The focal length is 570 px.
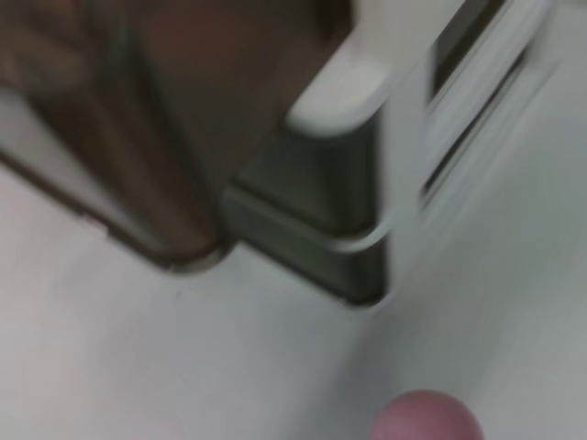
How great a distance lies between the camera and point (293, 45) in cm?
16.2

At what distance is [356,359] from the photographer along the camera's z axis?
34.6 cm

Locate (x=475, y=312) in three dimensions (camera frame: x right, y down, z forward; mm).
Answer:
(118, 58, 344)

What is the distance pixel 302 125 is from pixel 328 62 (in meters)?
0.022

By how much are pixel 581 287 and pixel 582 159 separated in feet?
0.285

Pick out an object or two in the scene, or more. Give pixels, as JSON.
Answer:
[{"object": "peach", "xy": [427, 416]}]

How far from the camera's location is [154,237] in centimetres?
15.3

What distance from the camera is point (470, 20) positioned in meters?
0.272

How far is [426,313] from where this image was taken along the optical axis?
1.147 feet

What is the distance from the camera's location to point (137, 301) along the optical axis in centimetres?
39.2

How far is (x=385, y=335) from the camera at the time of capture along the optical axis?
349 millimetres

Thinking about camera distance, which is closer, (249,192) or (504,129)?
(249,192)

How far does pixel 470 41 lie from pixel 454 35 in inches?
0.75

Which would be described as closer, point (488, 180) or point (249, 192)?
point (249, 192)

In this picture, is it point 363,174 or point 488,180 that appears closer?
point 363,174

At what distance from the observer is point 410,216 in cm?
29.0

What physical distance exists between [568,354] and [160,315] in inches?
9.84

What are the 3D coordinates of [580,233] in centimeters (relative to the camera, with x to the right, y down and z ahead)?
(18.5, 1.1, 35.2)
